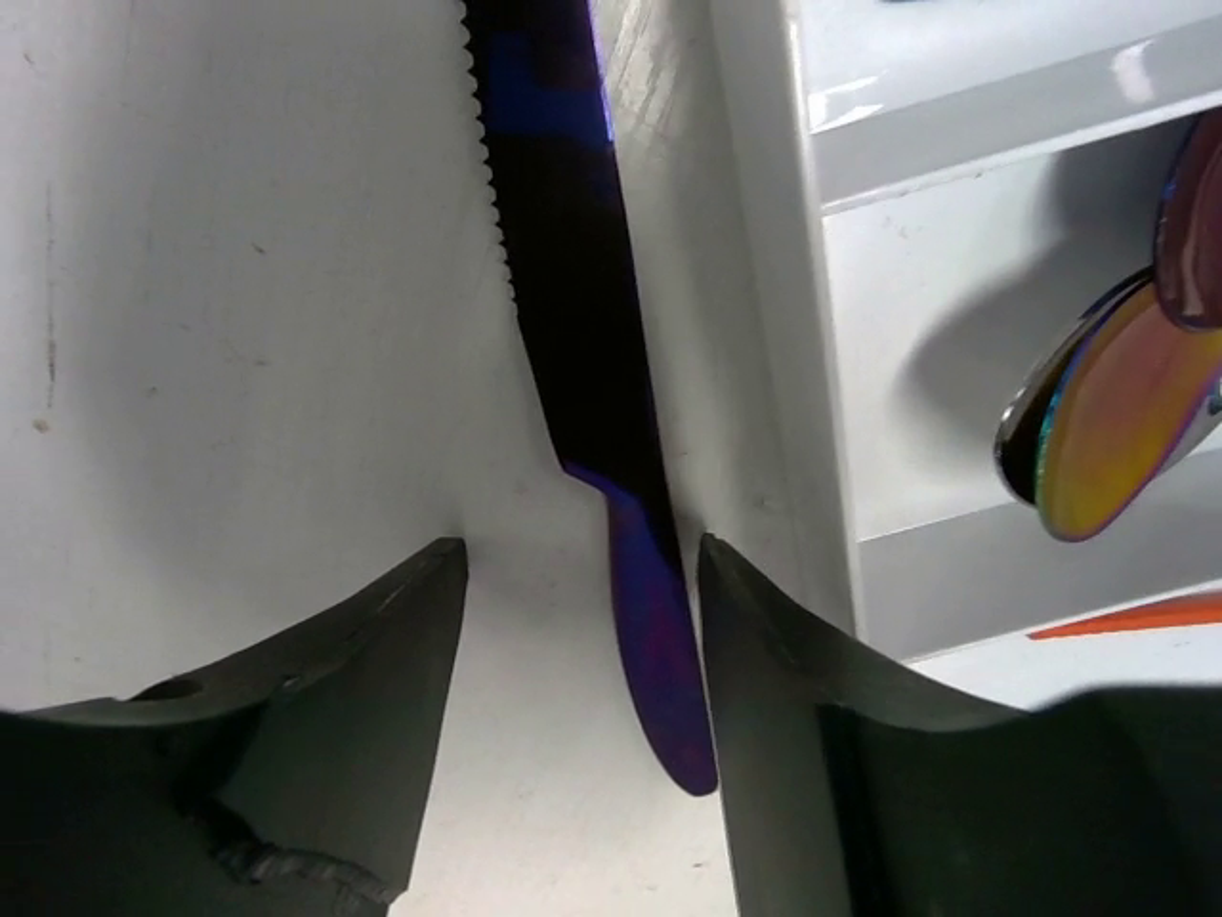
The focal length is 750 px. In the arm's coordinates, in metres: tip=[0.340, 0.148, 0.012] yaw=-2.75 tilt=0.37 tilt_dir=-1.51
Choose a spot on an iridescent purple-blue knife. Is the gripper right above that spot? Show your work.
Iridescent purple-blue knife: at (545, 115)
Spot straight below the gripper: (579, 549)
Gap right in the picture ≈ -0.003 m
Gap up in the picture ≈ 0.079 m
Picture right, in the arm's axes = (cos(yaw), sin(yaw)) = (cos(-2.75), sin(-2.75)) = (-0.924, -0.382)
Picture up, in the arm's axes = (-sin(yaw), cos(yaw)) = (0.382, -0.924)
Move = gap right × picture right + gap up × picture up = -0.003 × (-0.924, -0.382) + 0.079 × (0.382, -0.924) = (0.033, -0.072) m
Goal = tip + move = (0.340, 0.148) + (0.033, -0.072) = (0.373, 0.076) m
Length of the move = √(0.033² + (-0.072)²) = 0.079 m
Lined up (within 0.02 m)? 0.079 ≥ 0.02, so no
